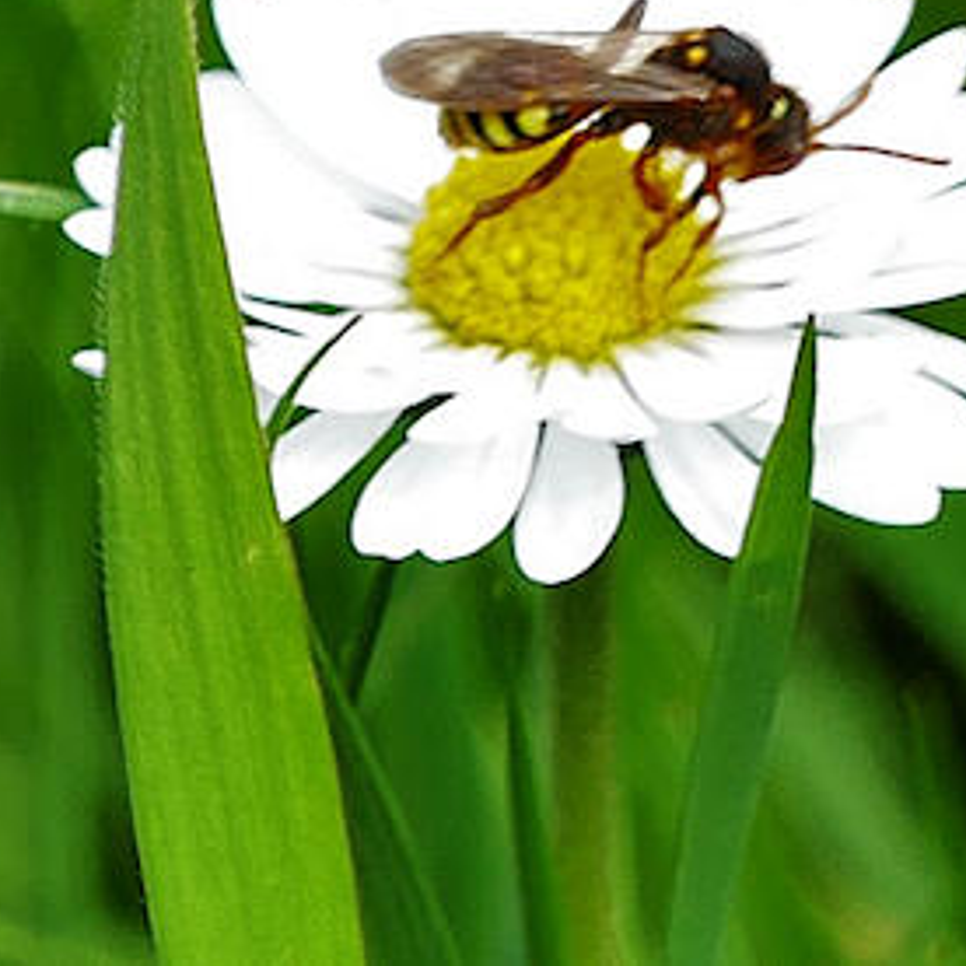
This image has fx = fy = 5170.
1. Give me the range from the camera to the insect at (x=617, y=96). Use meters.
Around 0.119 meters.
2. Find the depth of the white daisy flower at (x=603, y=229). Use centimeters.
About 12.1 centimeters.
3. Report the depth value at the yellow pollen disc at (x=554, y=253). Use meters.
0.120 meters, roughly.
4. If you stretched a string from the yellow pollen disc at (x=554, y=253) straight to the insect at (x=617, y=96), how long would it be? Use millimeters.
The distance is about 4 millimeters.
